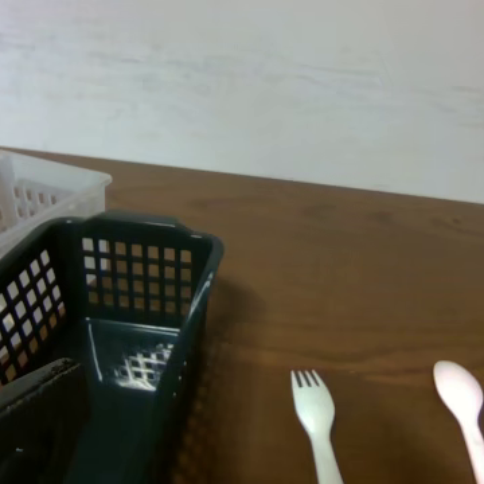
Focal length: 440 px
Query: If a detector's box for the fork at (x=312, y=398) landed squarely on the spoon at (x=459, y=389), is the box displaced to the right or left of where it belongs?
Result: Right
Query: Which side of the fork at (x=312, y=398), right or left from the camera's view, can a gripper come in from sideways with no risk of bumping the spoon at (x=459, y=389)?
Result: Left
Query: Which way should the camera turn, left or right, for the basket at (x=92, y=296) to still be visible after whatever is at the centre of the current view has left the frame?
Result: Left
